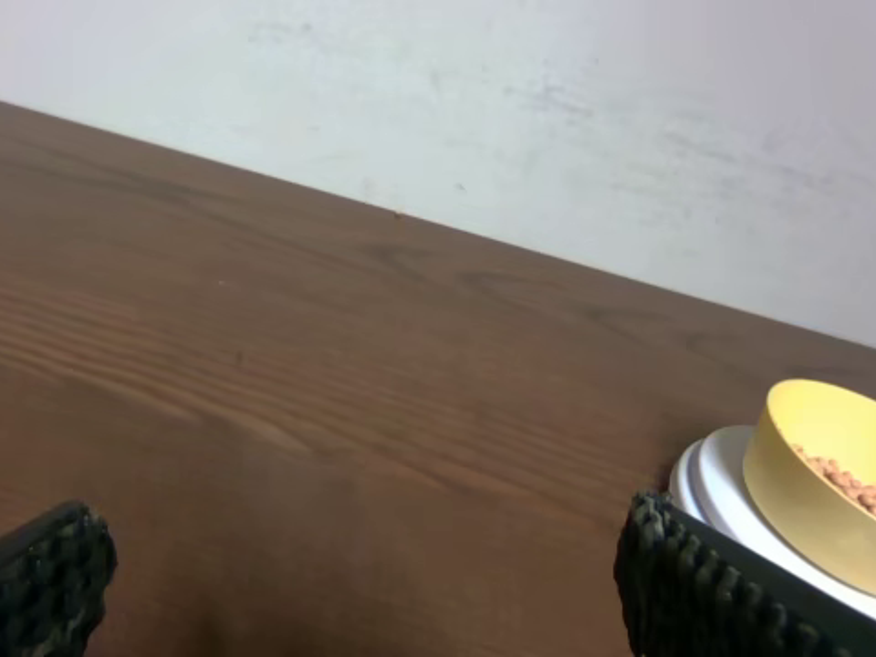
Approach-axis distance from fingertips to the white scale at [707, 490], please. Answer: Around 17.4cm.
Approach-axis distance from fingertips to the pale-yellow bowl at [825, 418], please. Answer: Around 21.0cm.
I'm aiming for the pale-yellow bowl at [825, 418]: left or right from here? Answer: Right.
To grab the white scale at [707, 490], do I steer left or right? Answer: Right.
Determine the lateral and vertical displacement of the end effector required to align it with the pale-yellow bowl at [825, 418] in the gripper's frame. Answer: Right: 26.3cm, then down: 12.2cm.
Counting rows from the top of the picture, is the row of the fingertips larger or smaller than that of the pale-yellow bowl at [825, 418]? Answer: Larger.
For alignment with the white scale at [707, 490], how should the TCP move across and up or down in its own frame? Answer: Right: 18.1cm, then down: 14.3cm.
